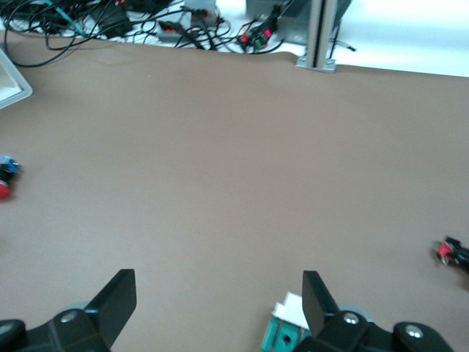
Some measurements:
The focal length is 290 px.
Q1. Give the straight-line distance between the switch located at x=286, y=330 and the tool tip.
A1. Close to 157 mm.

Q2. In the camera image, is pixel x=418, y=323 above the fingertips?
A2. No.

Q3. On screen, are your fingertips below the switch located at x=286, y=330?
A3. No.

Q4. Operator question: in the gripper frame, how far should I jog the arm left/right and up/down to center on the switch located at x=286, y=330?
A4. Move 59 mm to the right and 98 mm down.

